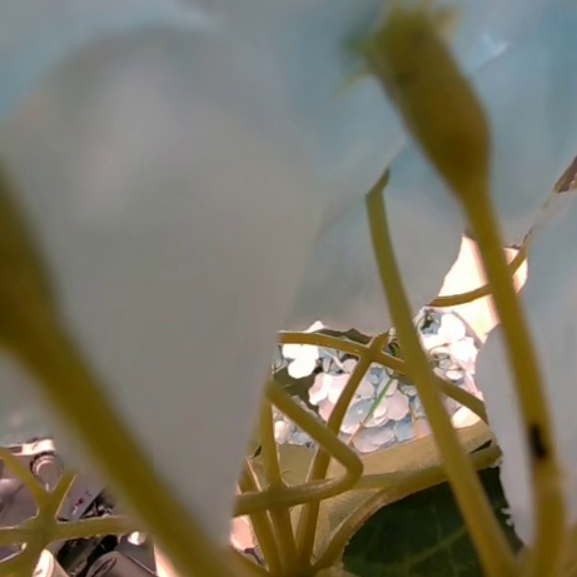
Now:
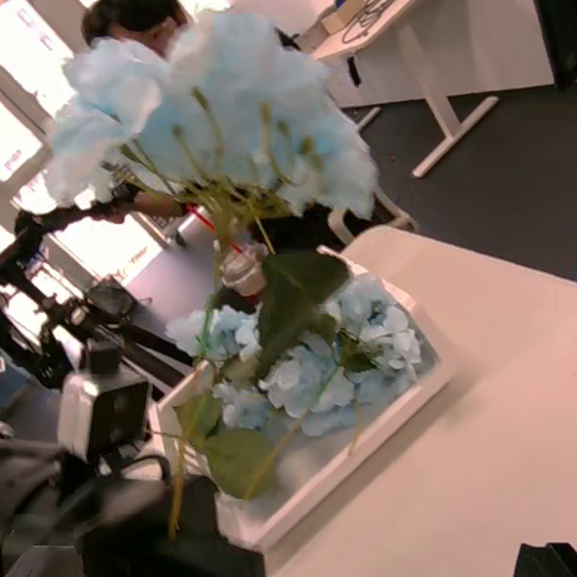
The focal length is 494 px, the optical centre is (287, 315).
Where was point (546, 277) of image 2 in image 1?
out of view
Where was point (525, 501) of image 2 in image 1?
out of view
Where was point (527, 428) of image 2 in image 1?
out of view
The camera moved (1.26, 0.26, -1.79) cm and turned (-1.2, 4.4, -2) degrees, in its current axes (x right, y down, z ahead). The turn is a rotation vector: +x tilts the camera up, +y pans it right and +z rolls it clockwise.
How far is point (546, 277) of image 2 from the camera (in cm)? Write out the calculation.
Match in image 1: out of view, so can't triangulate
Depth by eye: about 59.9 cm
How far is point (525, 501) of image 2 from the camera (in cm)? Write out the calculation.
Match in image 1: out of view, so can't triangulate
Depth by eye: about 44.5 cm
